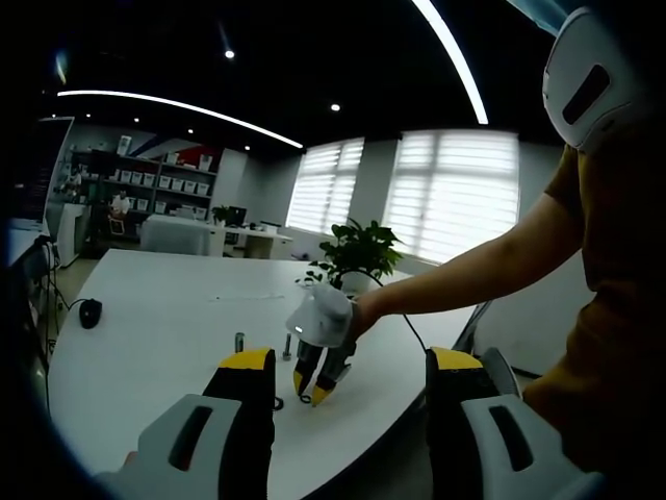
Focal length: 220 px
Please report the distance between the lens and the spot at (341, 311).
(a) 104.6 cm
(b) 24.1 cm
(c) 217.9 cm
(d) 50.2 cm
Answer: b
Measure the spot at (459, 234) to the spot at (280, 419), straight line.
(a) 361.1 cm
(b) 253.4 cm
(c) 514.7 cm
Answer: b
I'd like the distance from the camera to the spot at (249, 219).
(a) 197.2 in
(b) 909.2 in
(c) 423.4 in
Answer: a
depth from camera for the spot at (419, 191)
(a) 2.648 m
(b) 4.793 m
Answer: a
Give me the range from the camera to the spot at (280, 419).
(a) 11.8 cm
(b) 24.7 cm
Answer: b
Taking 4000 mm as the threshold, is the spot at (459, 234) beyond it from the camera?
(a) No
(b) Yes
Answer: a
